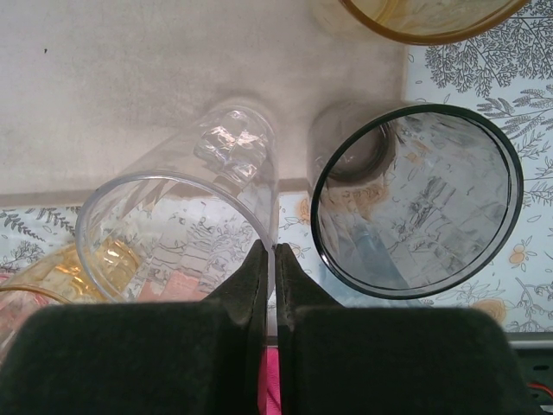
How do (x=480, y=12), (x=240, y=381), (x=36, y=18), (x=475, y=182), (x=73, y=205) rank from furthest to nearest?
(x=73, y=205), (x=36, y=18), (x=475, y=182), (x=480, y=12), (x=240, y=381)

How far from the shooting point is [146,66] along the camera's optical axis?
0.790 ft

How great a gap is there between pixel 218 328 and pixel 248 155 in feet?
0.604

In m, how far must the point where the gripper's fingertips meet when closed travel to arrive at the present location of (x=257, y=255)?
0.028

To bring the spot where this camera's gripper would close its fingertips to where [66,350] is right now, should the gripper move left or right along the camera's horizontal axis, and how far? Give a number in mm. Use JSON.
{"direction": "left", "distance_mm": 19}

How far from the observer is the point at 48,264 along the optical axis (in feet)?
0.783

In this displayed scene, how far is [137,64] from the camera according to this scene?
240mm

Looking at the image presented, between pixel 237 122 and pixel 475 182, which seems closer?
pixel 475 182

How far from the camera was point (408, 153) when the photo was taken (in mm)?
251

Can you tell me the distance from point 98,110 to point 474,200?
253mm

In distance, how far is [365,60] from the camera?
0.240 m

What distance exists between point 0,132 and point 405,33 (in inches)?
11.58

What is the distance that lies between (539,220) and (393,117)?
0.257m

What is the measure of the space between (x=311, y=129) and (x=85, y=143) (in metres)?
0.174

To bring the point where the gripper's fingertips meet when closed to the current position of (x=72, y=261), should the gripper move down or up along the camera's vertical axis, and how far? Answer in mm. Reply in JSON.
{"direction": "down", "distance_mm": 22}

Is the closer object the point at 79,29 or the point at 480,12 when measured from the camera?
the point at 480,12

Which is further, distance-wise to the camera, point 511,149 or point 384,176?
point 384,176

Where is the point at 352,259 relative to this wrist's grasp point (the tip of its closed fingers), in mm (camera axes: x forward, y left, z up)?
(10, -37, -6)

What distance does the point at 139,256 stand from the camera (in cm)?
17.2

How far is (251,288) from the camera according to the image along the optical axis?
0.092m

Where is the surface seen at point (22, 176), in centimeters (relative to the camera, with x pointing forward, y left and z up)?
(27.1, 20.6, 2.4)

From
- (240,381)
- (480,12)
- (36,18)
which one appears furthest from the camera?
(36,18)

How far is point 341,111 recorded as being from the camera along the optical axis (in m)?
0.250

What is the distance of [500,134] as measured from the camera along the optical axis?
0.401 feet

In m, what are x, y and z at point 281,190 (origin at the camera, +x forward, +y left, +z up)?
(0.277, -0.002, 0.013)

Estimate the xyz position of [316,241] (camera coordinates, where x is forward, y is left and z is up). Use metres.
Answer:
(0.137, -0.016, -0.014)
